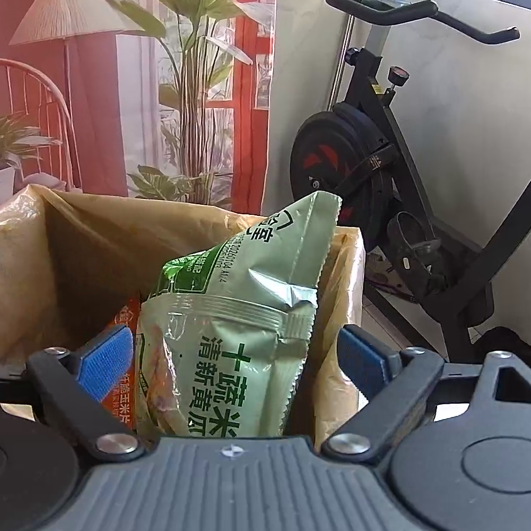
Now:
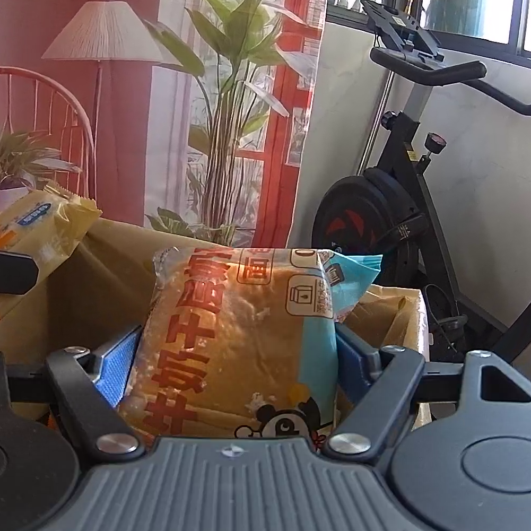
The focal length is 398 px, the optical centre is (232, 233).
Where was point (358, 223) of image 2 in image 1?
[332, 156]
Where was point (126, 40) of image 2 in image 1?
[87, 14]
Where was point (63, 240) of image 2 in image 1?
moved
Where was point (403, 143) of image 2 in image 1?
[368, 78]
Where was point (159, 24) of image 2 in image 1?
out of view
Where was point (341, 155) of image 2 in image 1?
[311, 92]
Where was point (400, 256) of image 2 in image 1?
[374, 185]
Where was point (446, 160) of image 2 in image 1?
[413, 90]
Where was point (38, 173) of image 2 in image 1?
[21, 152]
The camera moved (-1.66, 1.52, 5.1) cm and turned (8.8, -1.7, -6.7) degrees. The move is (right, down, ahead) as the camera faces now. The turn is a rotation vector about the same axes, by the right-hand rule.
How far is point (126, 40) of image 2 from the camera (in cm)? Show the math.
Same point in image 1: (87, 14)
Lens distortion: too large to triangulate
Depth ≈ 67.6 cm
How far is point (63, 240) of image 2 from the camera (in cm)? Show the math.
Same point in image 1: it moved, so can't triangulate
Depth ≈ 16.8 cm
